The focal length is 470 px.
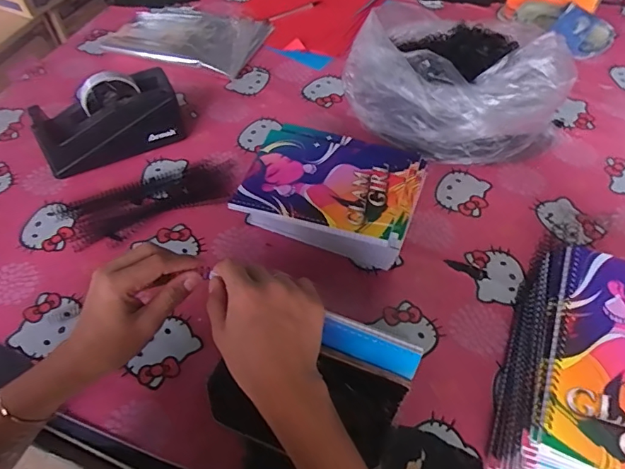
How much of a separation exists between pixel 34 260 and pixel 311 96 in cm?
50.5

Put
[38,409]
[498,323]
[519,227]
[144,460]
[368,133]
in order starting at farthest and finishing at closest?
1. [368,133]
2. [519,227]
3. [498,323]
4. [144,460]
5. [38,409]

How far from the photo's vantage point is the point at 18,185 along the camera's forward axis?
28.46 inches

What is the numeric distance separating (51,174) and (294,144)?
389mm

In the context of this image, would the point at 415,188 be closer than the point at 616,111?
Yes

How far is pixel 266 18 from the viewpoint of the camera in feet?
3.200

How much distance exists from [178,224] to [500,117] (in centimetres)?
46.7

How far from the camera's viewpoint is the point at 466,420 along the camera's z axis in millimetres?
504

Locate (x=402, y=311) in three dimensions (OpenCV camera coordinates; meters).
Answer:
(0.110, 0.095, 0.579)

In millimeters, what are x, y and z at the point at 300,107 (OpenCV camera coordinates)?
(-21, -221, 820)

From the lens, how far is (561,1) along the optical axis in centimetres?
92.4

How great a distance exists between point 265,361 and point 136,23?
87.4 centimetres

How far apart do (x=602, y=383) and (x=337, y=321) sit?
0.701ft

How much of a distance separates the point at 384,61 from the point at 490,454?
0.522 metres

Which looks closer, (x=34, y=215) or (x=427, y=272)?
(x=427, y=272)

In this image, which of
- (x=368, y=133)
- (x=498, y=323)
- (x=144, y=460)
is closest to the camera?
(x=144, y=460)

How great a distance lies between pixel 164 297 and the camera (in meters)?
0.420

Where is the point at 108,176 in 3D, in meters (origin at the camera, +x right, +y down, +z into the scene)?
(-0.309, -0.087, 0.718)

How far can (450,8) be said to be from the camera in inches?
39.52

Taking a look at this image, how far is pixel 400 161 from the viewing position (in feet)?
2.040

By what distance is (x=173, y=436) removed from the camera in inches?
19.65

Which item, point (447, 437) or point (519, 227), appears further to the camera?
point (519, 227)

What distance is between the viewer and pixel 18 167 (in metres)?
0.737
